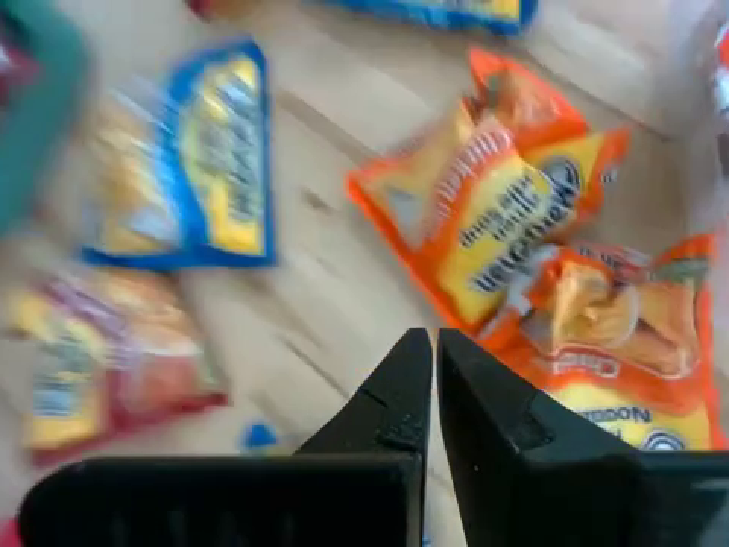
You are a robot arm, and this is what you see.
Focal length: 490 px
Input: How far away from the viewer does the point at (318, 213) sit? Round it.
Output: Approximately 0.32 m.
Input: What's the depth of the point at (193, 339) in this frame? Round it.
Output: Approximately 0.32 m.
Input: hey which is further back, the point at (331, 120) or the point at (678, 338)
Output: The point at (331, 120).
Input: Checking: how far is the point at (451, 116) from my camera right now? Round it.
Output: Approximately 0.26 m.
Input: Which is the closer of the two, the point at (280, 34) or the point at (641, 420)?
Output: The point at (641, 420).
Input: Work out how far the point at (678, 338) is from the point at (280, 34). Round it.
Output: Approximately 0.31 m.
